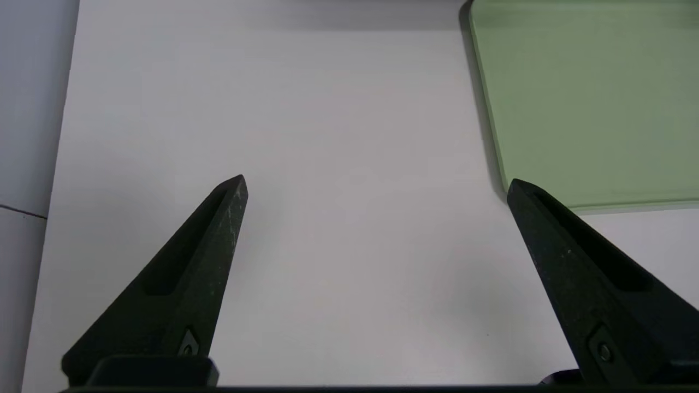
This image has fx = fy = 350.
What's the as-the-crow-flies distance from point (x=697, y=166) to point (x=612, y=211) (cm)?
around 12.2 cm
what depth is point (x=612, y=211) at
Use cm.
around 35.7 cm
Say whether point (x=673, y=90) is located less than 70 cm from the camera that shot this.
yep
